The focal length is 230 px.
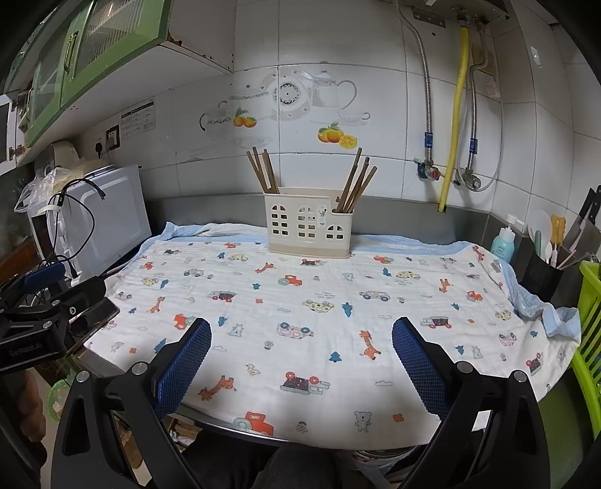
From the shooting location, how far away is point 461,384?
5.5 centimetres

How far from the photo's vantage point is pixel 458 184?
20.37 inches

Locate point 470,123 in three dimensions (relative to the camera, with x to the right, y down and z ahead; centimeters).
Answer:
(46.1, -35.7, 42.1)

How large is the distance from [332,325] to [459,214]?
1.669 feet

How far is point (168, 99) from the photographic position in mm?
499

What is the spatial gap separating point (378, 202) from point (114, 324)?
660 millimetres

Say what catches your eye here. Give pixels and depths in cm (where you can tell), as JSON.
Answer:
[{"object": "green rack", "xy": [592, 339]}, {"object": "teal bottle", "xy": [502, 243]}, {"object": "printed cloth", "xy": [319, 301], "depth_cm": 39.3}, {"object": "cream utensil holder", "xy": [308, 226], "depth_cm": 49.8}, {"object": "black utensil cup", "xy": [543, 271]}, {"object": "white microwave", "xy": [98, 222]}]

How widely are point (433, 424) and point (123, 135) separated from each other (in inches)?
42.00

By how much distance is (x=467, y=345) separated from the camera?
10.73 inches

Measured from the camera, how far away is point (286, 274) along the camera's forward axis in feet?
1.540

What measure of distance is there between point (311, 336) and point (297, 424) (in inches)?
5.46

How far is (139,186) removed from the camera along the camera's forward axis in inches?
21.93

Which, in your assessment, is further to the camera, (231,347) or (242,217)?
(242,217)

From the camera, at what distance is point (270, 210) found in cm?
50.5

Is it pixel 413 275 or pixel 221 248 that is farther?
pixel 221 248

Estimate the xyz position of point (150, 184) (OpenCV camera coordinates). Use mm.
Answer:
(-509, -243, 644)

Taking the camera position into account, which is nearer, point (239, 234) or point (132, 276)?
point (132, 276)

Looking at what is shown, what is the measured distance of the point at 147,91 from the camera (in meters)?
0.427
